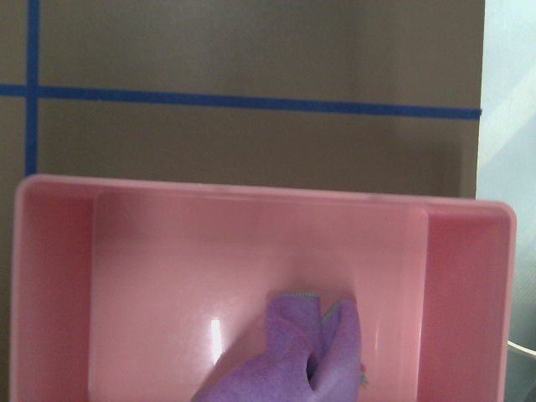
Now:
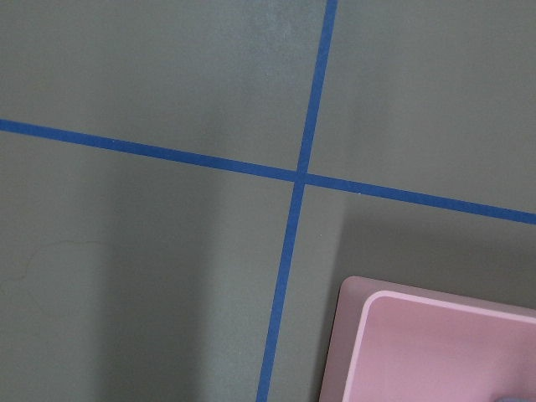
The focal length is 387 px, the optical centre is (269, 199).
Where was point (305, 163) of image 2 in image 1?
[34, 77]
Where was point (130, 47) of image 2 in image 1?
out of view
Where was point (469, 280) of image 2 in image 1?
[229, 177]
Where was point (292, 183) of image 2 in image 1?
[24, 98]
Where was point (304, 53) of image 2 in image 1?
out of view
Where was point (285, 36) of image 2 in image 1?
out of view
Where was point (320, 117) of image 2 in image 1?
[44, 24]
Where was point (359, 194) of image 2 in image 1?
[98, 101]
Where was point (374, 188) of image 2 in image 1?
[114, 92]
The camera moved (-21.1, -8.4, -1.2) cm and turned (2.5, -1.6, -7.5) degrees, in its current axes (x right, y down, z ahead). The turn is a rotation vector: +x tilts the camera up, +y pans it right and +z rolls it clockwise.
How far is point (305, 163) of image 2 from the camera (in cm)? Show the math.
In image 1: (34, 77)
Lens distortion: small
With the camera's turn undone = (34, 77) rotated by (-2.5, 1.6, 7.5) degrees = (68, 69)
Shift in x = 68 - 305 = -237 px
Pixels from centre = 68 - 269 = -201 px
Depth = (focal length * move right - pixels from centre * move ahead) / shift = (387 * (-21.1) - (-201) * (-1.2)) / (-237) = (-8165.7 - 241.2) / (-237) = -8406.9 / (-237) = 35.5 cm
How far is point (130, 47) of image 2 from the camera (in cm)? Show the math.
In image 1: out of view, so can't triangulate
Depth ~ 35.0 cm
